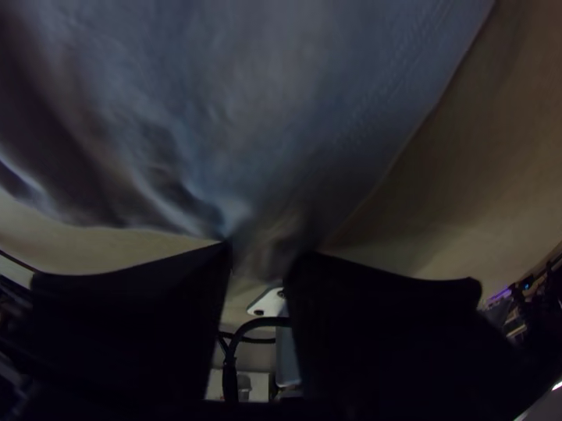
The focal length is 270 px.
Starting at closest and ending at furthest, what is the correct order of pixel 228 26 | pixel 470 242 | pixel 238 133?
pixel 228 26 < pixel 238 133 < pixel 470 242

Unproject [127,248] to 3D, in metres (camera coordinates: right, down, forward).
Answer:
(-0.067, 0.019, 0.104)

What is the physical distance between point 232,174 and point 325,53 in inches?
1.65

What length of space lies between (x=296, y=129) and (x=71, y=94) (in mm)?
65

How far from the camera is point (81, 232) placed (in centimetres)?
9.7

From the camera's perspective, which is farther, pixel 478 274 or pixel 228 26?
pixel 478 274

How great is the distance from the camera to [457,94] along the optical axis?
5.8 centimetres

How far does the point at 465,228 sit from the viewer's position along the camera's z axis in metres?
0.118

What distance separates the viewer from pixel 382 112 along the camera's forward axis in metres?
0.063

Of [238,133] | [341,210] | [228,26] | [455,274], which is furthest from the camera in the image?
[455,274]

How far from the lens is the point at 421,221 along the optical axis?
109mm

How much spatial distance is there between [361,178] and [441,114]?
0.031m

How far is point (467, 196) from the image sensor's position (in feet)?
0.323

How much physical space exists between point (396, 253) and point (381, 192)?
0.055m

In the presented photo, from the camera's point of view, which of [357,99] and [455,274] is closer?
[357,99]

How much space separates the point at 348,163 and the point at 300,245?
40 mm

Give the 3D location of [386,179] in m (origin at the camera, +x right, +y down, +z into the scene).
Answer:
(0.034, -0.009, 0.080)

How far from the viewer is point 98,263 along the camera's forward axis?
0.121 meters

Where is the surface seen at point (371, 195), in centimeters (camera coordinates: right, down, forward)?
(3.0, -0.4, 8.5)

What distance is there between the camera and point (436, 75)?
0.179 feet

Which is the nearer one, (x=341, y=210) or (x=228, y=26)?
(x=228, y=26)

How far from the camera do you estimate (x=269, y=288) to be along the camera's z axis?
0.437 ft

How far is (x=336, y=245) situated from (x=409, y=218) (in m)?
0.034
